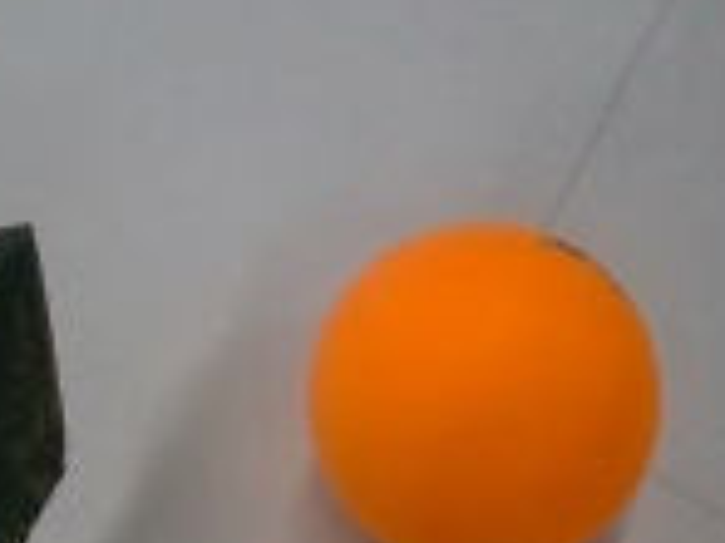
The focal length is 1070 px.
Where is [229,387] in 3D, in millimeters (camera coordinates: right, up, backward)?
(-17, -15, -141)

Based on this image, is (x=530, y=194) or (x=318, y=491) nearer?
(x=318, y=491)

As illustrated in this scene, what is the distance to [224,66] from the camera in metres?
0.169

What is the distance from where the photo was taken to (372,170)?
16.4 cm

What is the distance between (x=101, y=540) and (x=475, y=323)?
0.055 m

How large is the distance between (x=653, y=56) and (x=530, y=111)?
0.028 meters

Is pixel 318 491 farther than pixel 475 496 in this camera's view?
Yes

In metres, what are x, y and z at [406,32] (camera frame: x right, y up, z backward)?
(0.008, 0.039, -0.179)

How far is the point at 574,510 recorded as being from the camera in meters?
0.109

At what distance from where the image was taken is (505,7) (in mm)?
186

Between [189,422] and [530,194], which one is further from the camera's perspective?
[530,194]

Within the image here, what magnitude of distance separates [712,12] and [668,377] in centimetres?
7.7

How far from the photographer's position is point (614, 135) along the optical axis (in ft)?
0.576

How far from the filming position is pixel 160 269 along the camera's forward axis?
0.149 meters

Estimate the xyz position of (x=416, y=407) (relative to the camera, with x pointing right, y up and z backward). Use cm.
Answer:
(0.6, -1.4, -10.7)

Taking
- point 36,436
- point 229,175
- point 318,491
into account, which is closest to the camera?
point 36,436

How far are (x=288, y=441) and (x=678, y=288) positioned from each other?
2.57 inches

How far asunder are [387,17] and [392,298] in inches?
3.23

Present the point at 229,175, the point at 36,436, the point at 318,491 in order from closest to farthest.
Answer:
the point at 36,436
the point at 318,491
the point at 229,175

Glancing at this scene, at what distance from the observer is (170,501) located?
0.434 ft

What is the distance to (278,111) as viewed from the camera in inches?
6.55

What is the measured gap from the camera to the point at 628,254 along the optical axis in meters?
0.164

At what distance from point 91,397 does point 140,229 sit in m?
0.026
